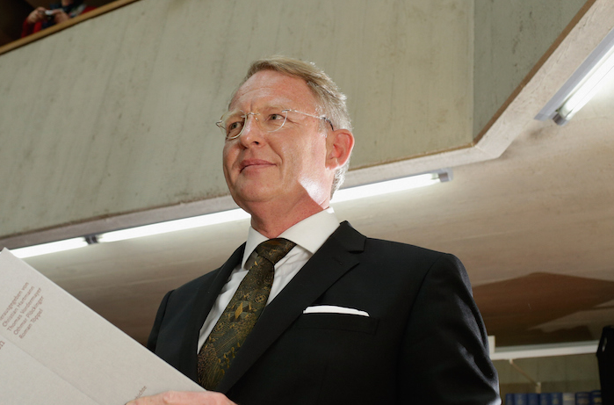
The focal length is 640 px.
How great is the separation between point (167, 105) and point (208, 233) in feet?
1.98

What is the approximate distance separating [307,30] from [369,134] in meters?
0.65

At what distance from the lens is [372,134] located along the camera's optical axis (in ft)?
7.27

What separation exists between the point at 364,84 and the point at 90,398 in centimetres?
174

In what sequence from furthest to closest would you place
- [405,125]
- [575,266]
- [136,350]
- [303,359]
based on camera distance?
[575,266] → [405,125] → [303,359] → [136,350]

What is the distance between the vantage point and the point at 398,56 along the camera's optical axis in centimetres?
231

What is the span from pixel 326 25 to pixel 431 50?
0.52 meters

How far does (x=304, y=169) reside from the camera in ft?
4.75

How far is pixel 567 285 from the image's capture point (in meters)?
3.13

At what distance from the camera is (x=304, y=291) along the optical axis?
3.75 feet

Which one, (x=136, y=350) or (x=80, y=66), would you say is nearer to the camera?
(x=136, y=350)

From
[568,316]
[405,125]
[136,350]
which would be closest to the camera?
[136,350]

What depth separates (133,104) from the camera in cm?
295

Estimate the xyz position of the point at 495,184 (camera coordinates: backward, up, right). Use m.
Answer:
(-2.31, 0.06, 0.68)

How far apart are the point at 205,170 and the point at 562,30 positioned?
4.81ft

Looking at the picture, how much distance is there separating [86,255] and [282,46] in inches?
59.0

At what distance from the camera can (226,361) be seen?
109cm

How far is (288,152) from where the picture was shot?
144cm

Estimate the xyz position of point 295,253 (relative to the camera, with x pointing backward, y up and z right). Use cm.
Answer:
(-132, -11, -2)

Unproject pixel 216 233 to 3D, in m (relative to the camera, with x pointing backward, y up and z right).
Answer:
(-2.89, -0.14, -0.41)

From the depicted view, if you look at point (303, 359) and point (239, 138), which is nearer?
point (303, 359)

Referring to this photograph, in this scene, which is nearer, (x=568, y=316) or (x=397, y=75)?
(x=397, y=75)

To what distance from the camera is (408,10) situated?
7.79ft
